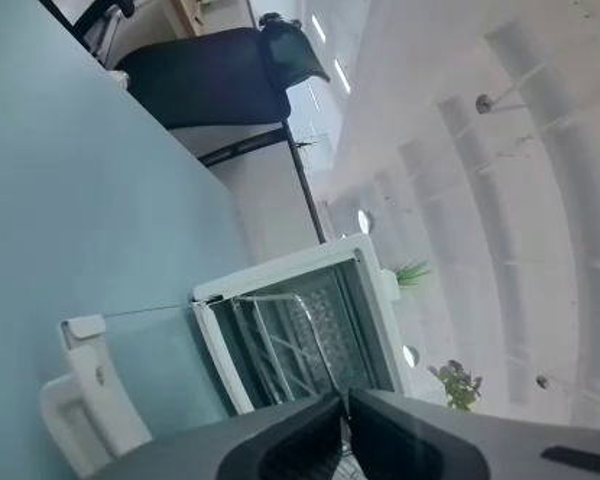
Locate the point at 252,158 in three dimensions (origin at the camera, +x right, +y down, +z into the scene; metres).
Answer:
(-0.175, -0.296, 0.798)

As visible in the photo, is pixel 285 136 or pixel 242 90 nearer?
pixel 242 90

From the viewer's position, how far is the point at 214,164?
2.634ft

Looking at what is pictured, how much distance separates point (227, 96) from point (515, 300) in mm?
3885

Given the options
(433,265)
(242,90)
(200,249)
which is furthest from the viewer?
(433,265)

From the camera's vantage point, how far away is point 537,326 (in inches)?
69.80

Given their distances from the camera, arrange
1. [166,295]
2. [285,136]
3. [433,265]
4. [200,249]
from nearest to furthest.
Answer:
[166,295], [200,249], [285,136], [433,265]

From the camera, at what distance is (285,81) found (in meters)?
0.588

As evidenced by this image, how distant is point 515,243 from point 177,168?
3536 millimetres

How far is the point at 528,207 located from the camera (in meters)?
1.797

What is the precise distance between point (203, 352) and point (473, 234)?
3.895 m

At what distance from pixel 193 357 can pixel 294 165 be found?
2.250 feet

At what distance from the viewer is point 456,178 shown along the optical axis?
2.957 meters

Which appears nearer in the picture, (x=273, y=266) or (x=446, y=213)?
(x=273, y=266)

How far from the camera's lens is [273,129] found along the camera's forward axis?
0.809m

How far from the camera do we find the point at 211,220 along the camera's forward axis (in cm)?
49.7

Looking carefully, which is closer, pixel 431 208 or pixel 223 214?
pixel 223 214

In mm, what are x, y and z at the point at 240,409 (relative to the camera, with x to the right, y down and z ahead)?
(-93, 231, 249)

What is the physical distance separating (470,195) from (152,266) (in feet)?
12.418

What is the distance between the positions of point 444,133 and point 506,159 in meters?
1.194

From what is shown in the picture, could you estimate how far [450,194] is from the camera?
315.6cm

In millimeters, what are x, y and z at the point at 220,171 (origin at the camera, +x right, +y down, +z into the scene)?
(-289, -252, 797)

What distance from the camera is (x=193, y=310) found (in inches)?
11.77
